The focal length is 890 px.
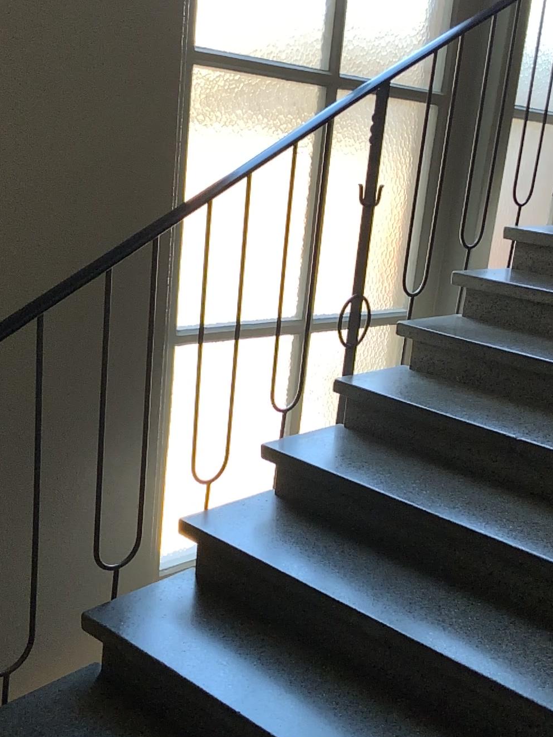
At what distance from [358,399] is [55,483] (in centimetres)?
94

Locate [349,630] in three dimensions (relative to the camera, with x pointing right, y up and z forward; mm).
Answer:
(173, -615, 2088)

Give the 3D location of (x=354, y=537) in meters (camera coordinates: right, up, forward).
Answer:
(0.21, -0.47, 2.45)

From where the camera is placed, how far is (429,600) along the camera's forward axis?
2134 mm

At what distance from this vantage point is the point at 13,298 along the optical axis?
2.28 m

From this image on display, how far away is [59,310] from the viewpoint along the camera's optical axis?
2372mm

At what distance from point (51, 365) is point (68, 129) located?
0.61 meters

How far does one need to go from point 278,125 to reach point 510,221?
995 mm

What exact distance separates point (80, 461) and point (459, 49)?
183 cm

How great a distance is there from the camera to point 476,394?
9.19ft

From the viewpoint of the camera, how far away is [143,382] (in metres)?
2.58

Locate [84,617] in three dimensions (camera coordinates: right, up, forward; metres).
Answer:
(-0.49, -0.64, 2.29)

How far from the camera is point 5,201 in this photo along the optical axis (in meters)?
2.19

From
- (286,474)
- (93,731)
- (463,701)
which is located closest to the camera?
(463,701)

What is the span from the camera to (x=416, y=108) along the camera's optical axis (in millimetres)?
2982

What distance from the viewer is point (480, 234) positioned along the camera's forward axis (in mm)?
3744

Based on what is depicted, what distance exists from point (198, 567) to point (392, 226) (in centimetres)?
168

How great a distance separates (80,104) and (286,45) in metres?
1.00

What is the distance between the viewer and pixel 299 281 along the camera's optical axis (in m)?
2.66

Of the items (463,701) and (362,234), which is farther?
(362,234)

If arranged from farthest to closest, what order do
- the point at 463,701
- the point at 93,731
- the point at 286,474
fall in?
the point at 286,474 → the point at 93,731 → the point at 463,701
